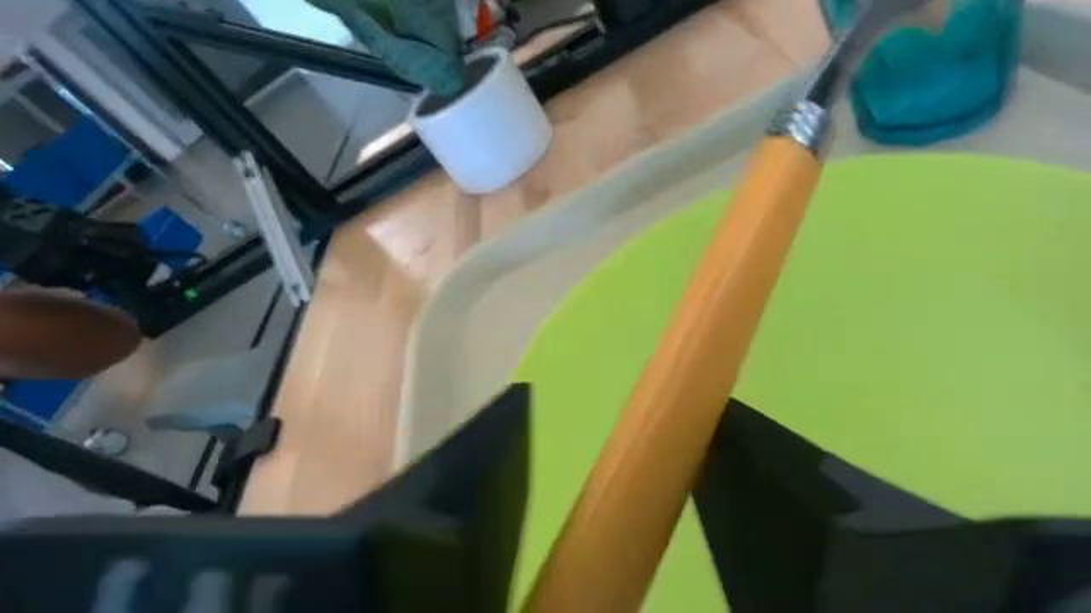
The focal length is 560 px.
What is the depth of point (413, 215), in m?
0.486
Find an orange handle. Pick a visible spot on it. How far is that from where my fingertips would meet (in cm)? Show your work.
Where the fingertips would meet: at (602, 404), depth ≈ 10.9 cm
Orange handle: at (597, 572), depth ≈ 7.3 cm
Forward = object depth - fingertip depth = 7.3 - 10.9 = -3.6 cm
Right of the fingertips ≈ -0.4 cm
Down from the fingertips ≈ 1.6 cm
Distance = sqrt(forward^2 + right^2 + down^2) = sqrt((-3.6)^2 + (-0.4)^2 + 1.6^2) = 4.0 cm
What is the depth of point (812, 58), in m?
0.328
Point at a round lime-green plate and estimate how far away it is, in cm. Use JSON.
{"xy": [917, 365], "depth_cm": 18.2}
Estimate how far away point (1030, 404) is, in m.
0.159
